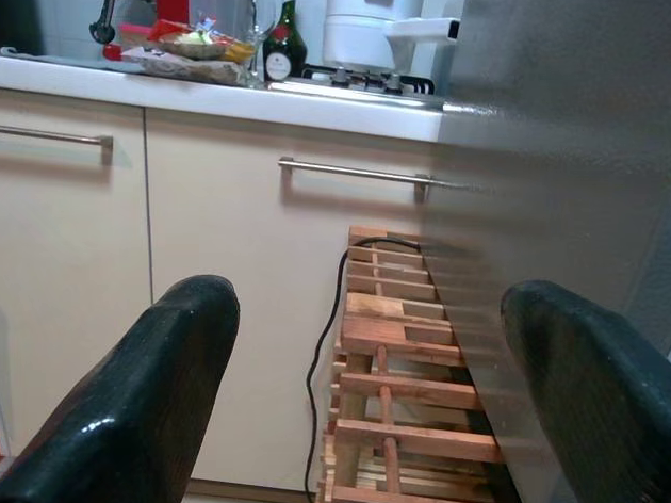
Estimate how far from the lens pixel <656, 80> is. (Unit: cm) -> Around 15.7 centimetres
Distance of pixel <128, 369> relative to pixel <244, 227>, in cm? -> Around 56.8 centimetres
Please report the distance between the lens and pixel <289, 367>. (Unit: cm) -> Around 70.8 centimetres
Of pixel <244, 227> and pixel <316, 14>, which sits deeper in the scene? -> Pixel <316, 14>
